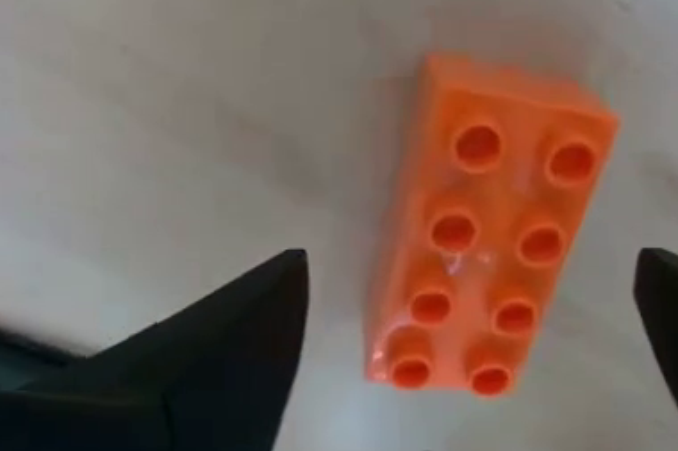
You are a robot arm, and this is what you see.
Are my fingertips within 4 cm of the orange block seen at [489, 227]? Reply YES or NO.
YES.
